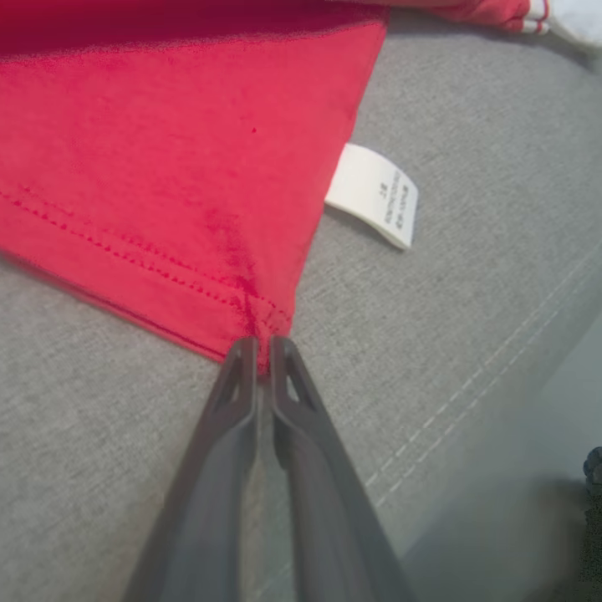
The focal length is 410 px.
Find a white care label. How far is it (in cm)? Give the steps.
Location: (376, 195)
Edge pixels: (336, 169), (415, 217)
Span in the image = sqrt((415 - 336)**2 + (217 - 169)**2) = 92 px
True span ~ 2.9 cm
Distance from the camera = focal length * true span / span in the image = 410 * 2.9 / 92 = 12.9 cm
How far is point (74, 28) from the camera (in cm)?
12.3
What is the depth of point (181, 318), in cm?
10.0
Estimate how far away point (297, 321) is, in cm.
11.0
